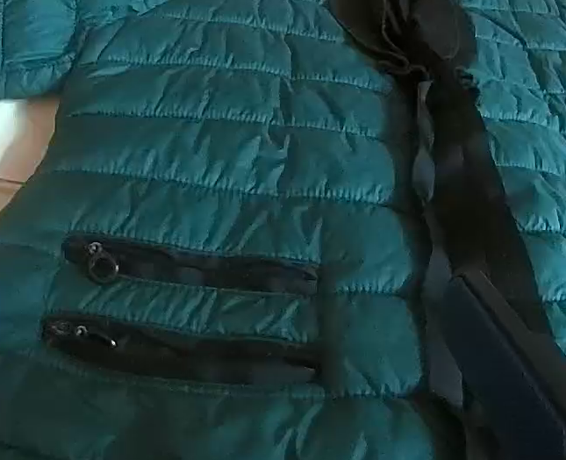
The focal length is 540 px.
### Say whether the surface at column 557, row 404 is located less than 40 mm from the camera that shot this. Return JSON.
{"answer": false}

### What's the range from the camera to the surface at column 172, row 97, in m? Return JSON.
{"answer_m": 0.29}

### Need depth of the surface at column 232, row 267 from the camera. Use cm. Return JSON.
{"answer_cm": 24}

